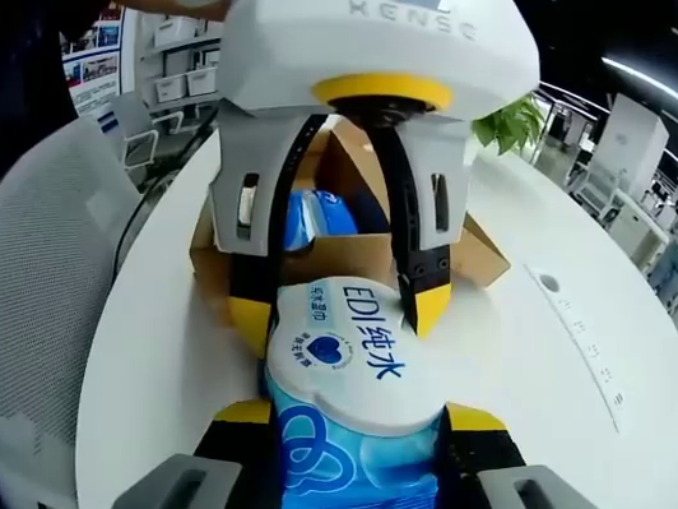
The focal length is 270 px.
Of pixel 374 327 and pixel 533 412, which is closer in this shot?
pixel 374 327

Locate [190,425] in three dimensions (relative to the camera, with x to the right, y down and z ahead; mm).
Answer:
(-117, 125, 151)

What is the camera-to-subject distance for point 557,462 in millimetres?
126

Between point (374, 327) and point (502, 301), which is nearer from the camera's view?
point (374, 327)

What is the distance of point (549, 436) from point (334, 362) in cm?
24.2

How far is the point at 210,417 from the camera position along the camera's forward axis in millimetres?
160

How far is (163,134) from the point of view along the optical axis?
5.995 ft

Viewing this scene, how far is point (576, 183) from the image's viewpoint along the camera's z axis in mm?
2238

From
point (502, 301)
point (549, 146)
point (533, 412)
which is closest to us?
point (533, 412)

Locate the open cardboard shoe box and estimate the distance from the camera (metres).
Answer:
[474, 249], 0.218 metres

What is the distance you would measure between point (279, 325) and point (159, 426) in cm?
15.6

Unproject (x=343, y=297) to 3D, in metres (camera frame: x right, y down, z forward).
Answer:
(0.002, 0.021, 0.130)

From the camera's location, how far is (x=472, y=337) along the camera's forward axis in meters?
0.237

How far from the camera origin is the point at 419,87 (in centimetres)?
4.1

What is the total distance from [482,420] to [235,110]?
0.143m

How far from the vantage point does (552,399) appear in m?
0.179

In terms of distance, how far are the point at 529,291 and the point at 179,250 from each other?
0.462m

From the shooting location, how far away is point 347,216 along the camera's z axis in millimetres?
270
